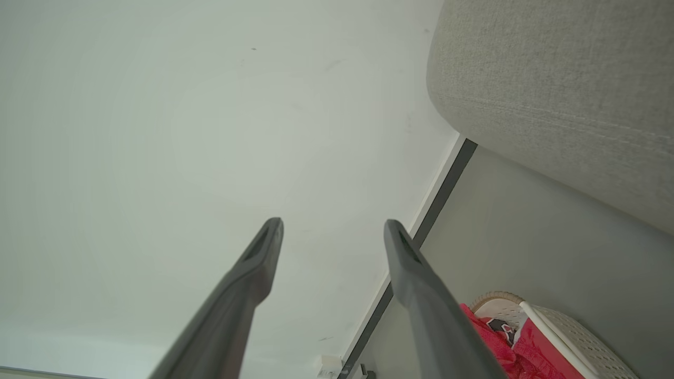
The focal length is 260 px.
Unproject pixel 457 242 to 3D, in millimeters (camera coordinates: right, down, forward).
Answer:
(325, 91, 690)

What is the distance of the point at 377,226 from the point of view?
777 mm

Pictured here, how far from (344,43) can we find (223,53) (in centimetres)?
24.9

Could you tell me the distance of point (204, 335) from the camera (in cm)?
6.2

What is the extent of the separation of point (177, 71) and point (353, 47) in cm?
36.9

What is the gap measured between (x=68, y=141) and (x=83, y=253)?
0.32 metres

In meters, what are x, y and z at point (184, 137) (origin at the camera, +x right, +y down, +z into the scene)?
(-0.348, -0.165, 0.583)

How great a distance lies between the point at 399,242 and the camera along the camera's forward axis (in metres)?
0.10

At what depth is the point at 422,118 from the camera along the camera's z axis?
2.086 feet

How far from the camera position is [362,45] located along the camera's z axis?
1.777ft

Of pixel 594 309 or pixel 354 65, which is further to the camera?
pixel 354 65

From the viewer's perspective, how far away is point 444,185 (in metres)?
0.72

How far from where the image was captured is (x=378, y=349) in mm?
949

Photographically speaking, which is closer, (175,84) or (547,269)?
(547,269)

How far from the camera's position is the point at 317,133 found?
0.62 meters

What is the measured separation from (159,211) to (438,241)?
0.77 metres

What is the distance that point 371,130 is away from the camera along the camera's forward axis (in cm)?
63.3

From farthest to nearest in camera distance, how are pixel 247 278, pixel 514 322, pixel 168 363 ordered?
pixel 514 322, pixel 247 278, pixel 168 363

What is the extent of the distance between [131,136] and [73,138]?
0.13 meters

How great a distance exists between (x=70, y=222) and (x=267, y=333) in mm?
681

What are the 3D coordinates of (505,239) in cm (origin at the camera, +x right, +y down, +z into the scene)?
(36.8, 6.5, 55.3)

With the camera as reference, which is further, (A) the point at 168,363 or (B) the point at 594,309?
(B) the point at 594,309

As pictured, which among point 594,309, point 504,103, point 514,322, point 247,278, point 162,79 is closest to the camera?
point 247,278
